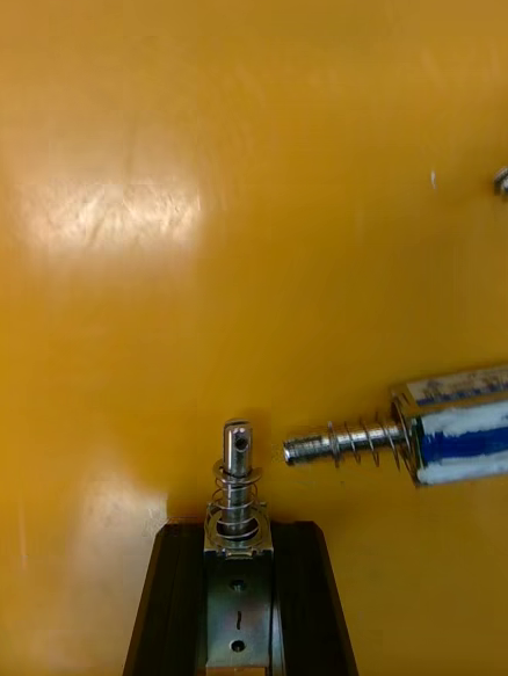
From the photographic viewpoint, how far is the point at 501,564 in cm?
10.5

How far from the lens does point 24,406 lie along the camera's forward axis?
3.87 inches

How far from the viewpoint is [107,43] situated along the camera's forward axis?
0.080m

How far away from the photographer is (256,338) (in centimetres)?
9.3

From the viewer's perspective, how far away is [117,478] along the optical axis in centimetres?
10.2

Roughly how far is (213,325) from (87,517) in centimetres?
5.5

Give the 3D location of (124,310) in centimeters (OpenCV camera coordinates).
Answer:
(-2.6, -0.6, 9.2)

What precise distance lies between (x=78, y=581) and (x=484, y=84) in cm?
13.6

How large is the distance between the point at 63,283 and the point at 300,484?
0.217 feet

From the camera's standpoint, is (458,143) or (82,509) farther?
(82,509)

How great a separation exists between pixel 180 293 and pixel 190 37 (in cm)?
4.7

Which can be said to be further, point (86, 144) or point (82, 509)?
point (82, 509)

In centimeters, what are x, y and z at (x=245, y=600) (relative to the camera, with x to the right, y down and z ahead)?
(-0.2, 5.2, 9.2)

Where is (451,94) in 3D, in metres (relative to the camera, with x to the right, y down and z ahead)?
(0.035, -0.044, 0.080)

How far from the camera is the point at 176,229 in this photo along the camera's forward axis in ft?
0.288

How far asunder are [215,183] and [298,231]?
0.018 metres

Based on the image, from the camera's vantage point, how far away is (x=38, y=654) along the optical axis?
4.56 inches

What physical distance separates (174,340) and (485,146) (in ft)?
0.227

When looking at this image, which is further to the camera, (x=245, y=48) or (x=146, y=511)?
(x=146, y=511)

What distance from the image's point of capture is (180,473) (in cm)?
10.1

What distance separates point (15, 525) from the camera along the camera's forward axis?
0.348 ft
